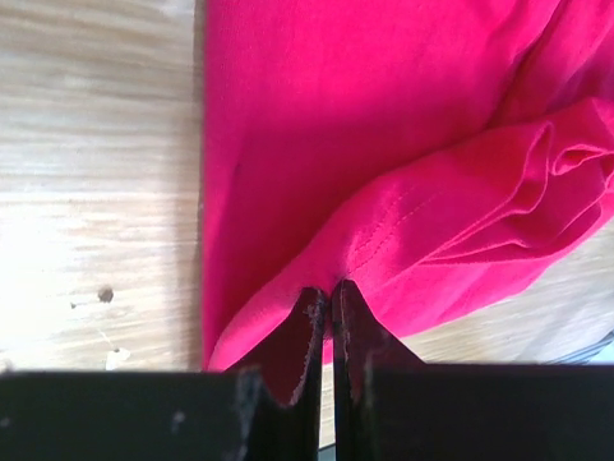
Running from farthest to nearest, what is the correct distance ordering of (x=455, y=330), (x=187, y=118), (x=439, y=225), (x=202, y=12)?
(x=455, y=330), (x=439, y=225), (x=187, y=118), (x=202, y=12)

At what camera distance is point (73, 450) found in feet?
0.104

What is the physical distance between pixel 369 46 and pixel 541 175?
0.085 meters

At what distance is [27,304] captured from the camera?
177mm

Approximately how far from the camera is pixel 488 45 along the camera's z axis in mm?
171

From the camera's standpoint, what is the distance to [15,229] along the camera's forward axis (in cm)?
15.3

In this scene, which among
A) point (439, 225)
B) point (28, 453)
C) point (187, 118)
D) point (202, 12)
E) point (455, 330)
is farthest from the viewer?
point (455, 330)

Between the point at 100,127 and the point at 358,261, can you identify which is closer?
the point at 100,127

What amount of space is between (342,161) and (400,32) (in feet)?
0.162

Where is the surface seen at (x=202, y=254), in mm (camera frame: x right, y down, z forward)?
(-39, 9, 193)

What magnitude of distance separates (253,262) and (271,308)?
33mm

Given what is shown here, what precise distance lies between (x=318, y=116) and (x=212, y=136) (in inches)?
1.39

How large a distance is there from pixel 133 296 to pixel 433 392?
182 millimetres

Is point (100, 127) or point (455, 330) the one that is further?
point (455, 330)

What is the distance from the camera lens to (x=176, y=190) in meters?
0.168

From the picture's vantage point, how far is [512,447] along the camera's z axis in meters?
0.030

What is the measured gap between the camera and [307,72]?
15.0 centimetres

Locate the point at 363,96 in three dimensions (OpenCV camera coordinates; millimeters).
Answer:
(19, -45, 165)

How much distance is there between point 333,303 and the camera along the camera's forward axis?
11.5 cm

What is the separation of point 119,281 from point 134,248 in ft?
0.056

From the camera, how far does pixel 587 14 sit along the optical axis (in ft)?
0.574

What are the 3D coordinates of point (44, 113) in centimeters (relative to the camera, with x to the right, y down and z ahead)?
(-6.6, -3.0, 13.0)

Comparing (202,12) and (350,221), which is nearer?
(202,12)
